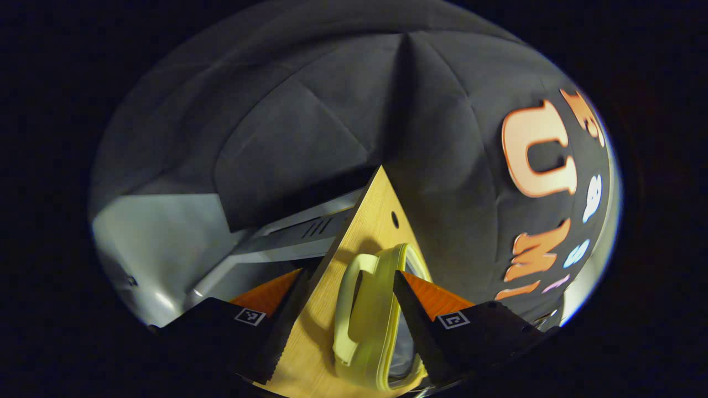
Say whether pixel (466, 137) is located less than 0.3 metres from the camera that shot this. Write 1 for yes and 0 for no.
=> 0
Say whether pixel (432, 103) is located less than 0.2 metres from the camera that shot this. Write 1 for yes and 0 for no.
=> 0
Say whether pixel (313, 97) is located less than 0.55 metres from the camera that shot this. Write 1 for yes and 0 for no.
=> 1
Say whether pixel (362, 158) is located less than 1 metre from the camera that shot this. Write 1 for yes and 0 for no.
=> 1
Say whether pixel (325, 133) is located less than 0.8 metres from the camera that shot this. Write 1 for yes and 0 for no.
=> 1
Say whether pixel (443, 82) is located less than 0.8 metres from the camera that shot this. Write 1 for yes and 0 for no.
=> 1
